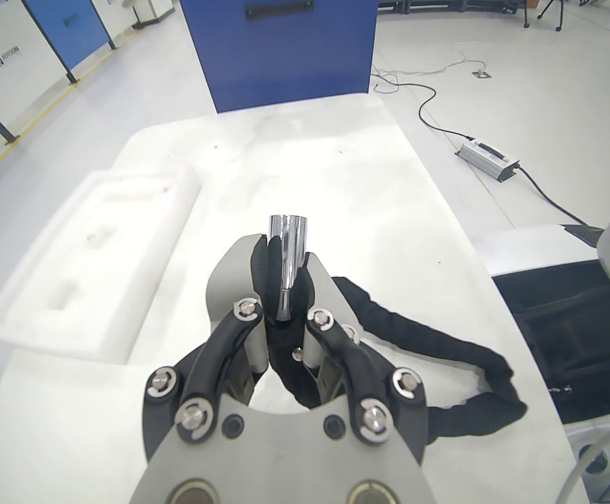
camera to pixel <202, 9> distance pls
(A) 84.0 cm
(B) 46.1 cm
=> B
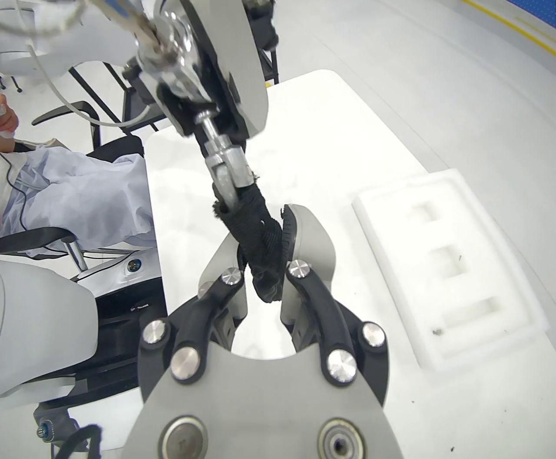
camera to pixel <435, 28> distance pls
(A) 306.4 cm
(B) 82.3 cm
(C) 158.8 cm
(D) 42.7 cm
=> C
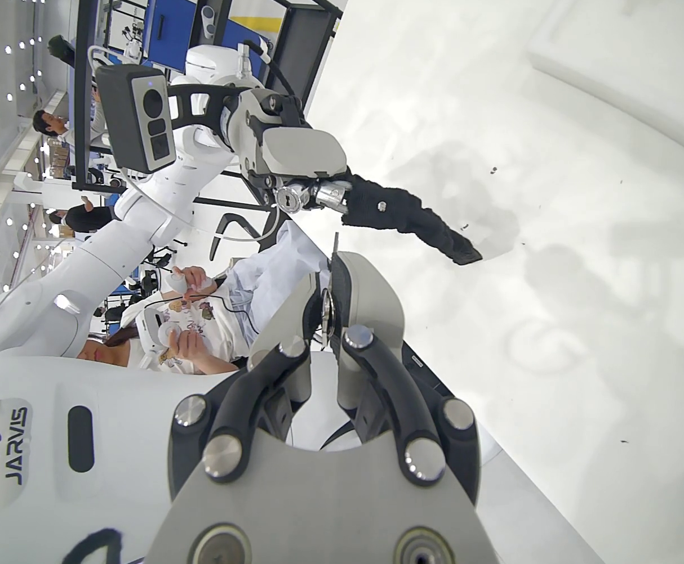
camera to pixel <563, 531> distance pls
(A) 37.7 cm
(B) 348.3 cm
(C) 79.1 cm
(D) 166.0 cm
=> C
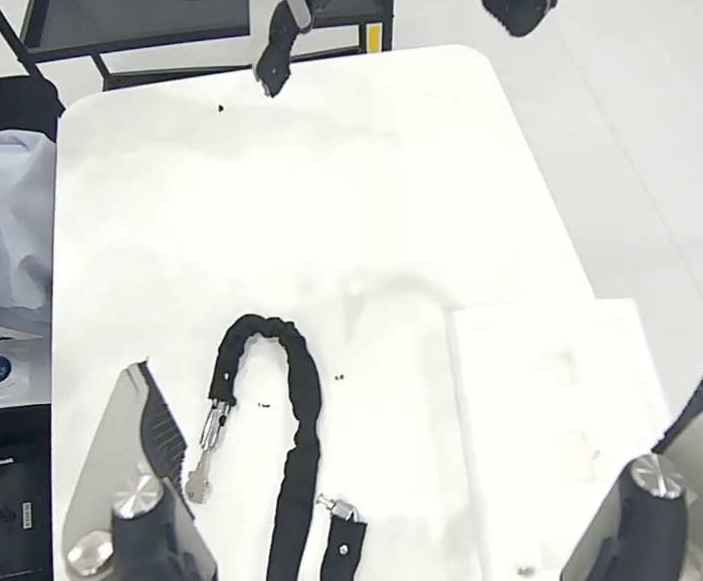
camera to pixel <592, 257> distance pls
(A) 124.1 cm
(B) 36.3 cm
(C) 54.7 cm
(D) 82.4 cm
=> A
